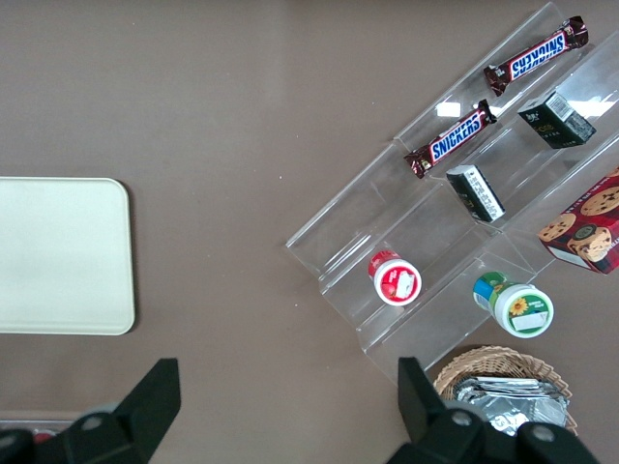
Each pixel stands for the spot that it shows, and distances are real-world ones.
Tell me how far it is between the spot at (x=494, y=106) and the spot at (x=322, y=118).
244 mm.

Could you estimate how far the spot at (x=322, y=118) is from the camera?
574 mm.

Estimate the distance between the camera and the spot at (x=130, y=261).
608 mm.

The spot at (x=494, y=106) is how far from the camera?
544 mm.

